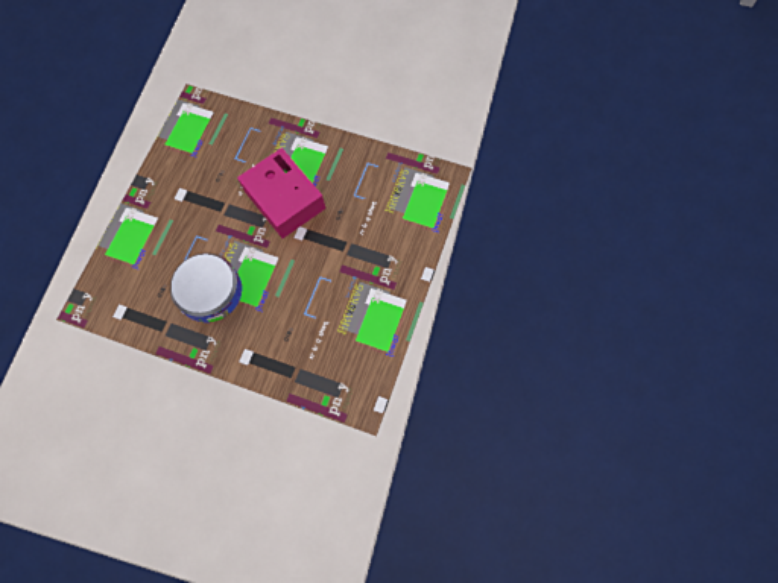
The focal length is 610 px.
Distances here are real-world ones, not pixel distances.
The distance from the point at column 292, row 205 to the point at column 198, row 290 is 0.160 m.
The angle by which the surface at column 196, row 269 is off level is 0°.
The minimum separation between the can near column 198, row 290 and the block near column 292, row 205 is 0.074 m.
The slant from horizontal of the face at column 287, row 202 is 0°.
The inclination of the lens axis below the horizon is 71°.
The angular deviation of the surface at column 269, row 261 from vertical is 90°.
